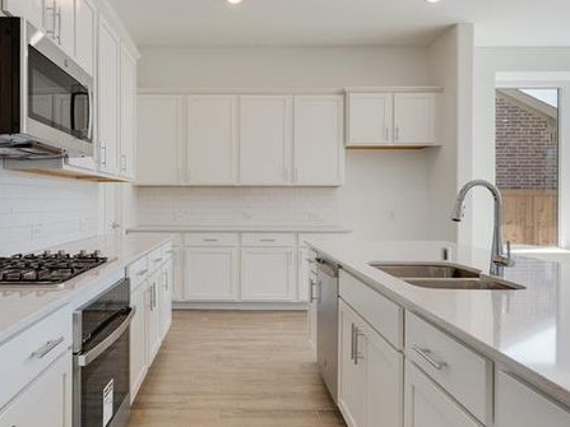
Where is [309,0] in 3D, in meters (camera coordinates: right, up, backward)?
(0.18, 1.87, -4.22)

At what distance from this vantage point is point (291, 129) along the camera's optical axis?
204 inches

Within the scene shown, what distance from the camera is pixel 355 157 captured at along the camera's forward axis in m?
5.62

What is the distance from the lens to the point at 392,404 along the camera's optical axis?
1.71m

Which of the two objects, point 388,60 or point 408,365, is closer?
point 408,365

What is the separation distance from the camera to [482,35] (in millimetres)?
5318

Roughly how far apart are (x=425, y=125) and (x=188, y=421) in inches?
156

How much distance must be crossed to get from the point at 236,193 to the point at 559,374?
4.71 meters

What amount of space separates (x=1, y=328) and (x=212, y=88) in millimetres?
4545

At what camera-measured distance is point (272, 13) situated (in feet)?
14.7

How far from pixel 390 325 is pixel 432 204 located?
13.3 feet

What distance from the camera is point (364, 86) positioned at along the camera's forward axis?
546 cm

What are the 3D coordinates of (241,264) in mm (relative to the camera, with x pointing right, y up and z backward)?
(-487, -528, -5017)

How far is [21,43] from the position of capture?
1.49 meters

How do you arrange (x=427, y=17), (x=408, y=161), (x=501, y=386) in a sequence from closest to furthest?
(x=501, y=386) < (x=427, y=17) < (x=408, y=161)

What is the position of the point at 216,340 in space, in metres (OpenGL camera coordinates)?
(-0.60, -1.06, -3.98)

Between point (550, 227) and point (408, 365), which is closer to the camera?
point (408, 365)

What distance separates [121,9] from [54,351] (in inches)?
149

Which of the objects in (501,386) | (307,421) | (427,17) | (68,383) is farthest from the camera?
(427,17)

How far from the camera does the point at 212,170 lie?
16.8 ft

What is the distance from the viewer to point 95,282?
168 centimetres

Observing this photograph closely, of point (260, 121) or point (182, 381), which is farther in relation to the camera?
point (260, 121)

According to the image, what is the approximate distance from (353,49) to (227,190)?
2.15 metres
